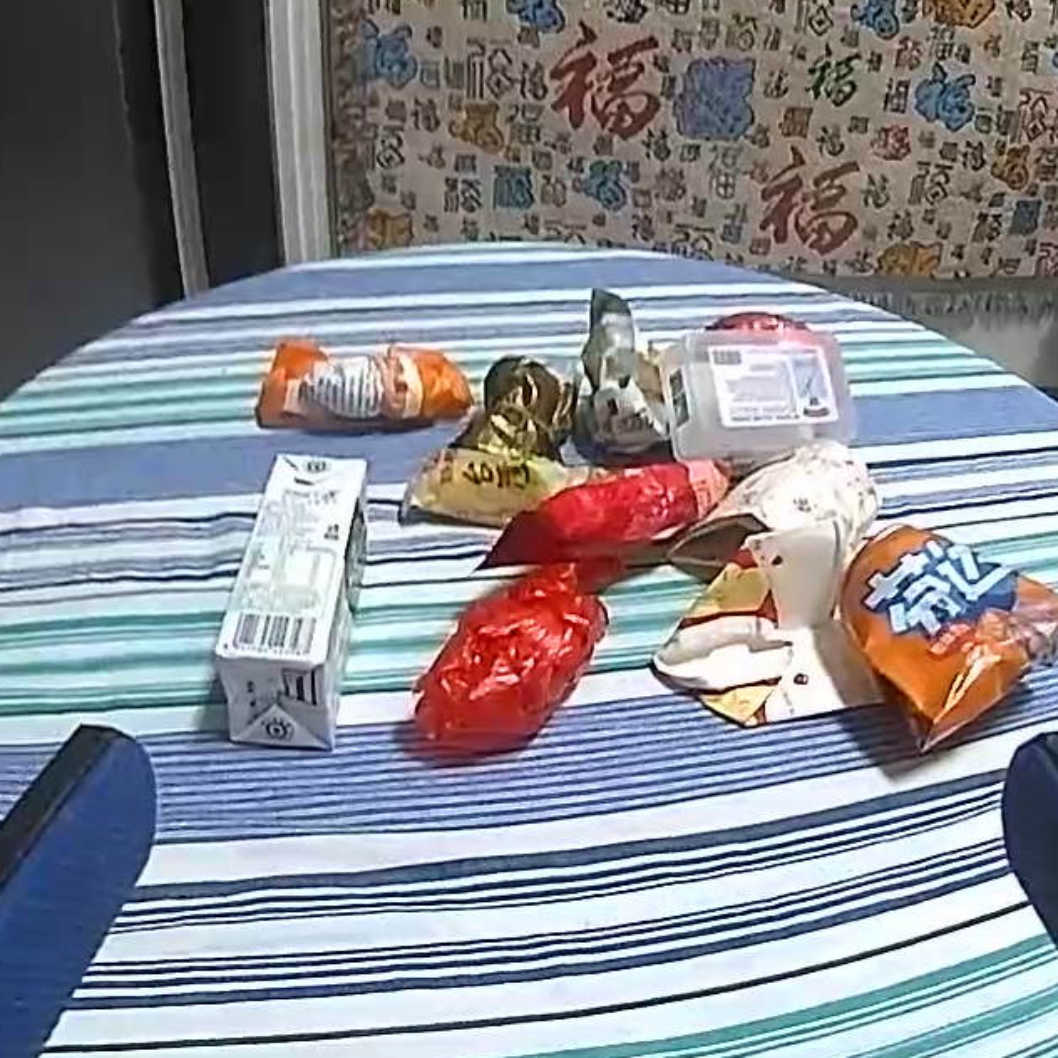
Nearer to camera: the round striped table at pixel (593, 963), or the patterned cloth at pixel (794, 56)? the round striped table
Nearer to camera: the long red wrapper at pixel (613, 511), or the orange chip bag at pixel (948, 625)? the orange chip bag
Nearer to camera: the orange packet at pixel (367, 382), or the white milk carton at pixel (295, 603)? the white milk carton
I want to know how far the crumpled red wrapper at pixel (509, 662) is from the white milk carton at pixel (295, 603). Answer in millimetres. roughly 78 millimetres
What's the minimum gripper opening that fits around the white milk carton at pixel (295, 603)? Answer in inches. roughly 1.7 inches
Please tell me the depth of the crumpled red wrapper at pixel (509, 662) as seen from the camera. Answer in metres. roughly 0.351 metres
